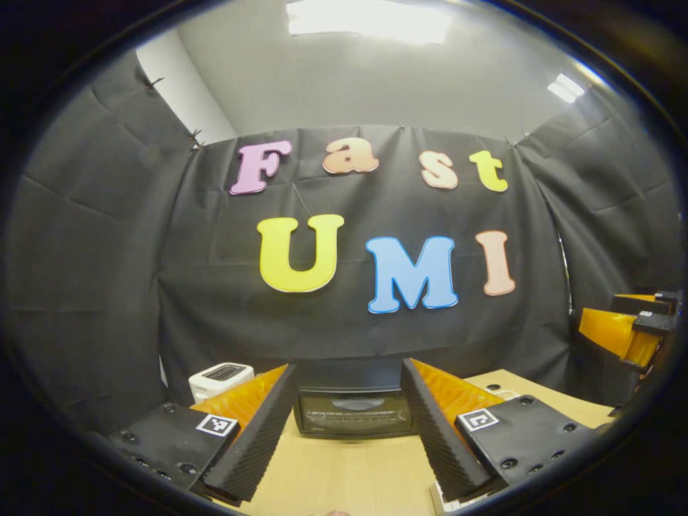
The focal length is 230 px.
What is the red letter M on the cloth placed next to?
The letter M is blue, not red, and it sits between the U and the I.
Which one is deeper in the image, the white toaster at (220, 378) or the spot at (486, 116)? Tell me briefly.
The spot at (486, 116), I'd say.
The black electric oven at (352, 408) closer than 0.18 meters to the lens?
No.
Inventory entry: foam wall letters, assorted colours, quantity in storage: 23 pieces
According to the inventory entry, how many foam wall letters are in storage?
There are 23 pieces in storage.
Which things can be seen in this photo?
Colourful letters, black cloth, gripper fingers, black box-shaped appliance, white appliance, ceiling light
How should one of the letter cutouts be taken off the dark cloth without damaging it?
Hold it by its edges and peel it away slowly so it doesn't bend or tear.
